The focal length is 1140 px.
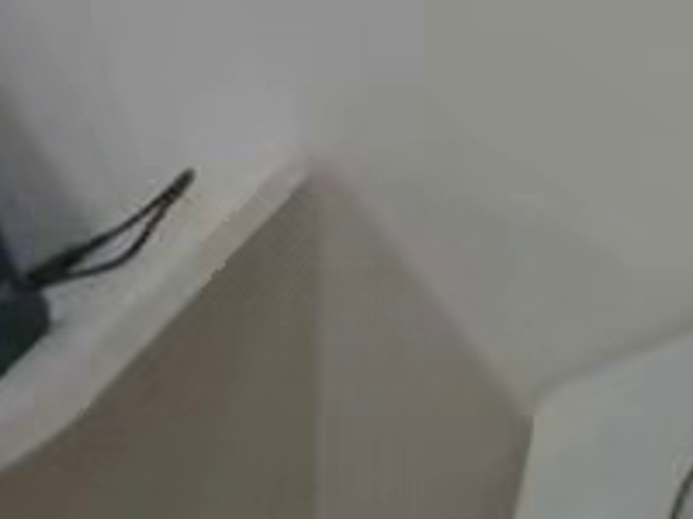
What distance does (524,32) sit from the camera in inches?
25.43

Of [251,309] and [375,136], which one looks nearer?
[375,136]

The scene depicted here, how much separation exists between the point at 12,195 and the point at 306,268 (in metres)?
0.189

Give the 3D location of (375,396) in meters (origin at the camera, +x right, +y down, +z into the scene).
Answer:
(0.021, 0.090, 0.753)

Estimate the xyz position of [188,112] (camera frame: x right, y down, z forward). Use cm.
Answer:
(-8.9, -8.5, 71.4)

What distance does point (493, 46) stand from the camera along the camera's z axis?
654 mm

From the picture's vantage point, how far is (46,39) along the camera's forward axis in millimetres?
721

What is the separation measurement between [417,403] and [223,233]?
221 millimetres

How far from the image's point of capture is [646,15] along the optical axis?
2.053ft

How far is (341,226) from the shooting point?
0.716 metres

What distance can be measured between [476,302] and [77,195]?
0.256 metres

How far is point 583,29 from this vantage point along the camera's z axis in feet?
2.092

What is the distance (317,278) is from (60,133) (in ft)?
0.575

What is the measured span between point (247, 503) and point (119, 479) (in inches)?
3.63

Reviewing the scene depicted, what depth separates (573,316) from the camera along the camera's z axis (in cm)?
69.8

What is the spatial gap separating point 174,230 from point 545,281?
22.2cm

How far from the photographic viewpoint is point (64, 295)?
0.614 meters

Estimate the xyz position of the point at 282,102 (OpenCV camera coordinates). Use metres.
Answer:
(-0.034, -0.090, 0.697)

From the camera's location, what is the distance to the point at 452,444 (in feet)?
2.467
